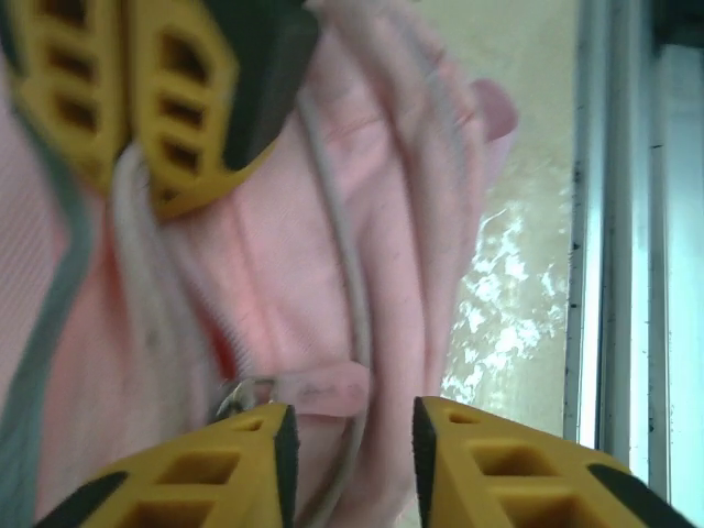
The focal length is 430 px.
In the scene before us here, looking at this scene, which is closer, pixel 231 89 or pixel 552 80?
pixel 231 89

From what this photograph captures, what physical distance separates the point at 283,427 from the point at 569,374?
0.171 meters

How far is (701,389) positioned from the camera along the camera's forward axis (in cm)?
20.1

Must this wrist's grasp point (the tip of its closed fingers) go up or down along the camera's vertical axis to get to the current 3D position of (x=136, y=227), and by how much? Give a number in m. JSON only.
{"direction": "up", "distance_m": 0.043}

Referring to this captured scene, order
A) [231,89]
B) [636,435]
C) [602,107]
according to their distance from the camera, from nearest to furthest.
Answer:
[231,89] → [636,435] → [602,107]

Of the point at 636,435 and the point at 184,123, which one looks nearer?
the point at 184,123

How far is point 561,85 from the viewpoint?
0.783 ft

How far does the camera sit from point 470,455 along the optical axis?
0.220 feet

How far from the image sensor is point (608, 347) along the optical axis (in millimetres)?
209

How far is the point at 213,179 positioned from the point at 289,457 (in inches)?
2.47

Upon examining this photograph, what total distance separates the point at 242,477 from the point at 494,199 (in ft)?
0.632

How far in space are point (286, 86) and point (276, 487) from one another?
0.078m

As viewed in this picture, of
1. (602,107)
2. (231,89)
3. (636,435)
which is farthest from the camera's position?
(602,107)

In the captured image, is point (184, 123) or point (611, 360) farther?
point (611, 360)

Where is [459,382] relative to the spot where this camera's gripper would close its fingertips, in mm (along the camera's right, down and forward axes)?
(49, 19, 104)

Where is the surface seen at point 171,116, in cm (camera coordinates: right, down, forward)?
(-3.6, -3.0, 8.7)

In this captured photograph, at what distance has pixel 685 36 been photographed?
0.247 m

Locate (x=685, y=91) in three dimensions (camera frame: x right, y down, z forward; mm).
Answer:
(190, -97, 241)

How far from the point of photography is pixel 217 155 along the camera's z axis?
95 mm

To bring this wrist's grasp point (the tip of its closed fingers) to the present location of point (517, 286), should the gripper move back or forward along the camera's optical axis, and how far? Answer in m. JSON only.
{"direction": "forward", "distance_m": 0.116}

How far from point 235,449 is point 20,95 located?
77 millimetres

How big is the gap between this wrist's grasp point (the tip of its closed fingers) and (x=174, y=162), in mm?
70

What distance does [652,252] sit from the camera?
8.62 inches

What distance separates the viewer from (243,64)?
82mm

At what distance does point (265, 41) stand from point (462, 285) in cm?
15.6

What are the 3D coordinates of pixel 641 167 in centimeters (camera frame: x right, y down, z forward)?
(15.9, -5.2, 23.1)

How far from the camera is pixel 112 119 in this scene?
8.5 centimetres
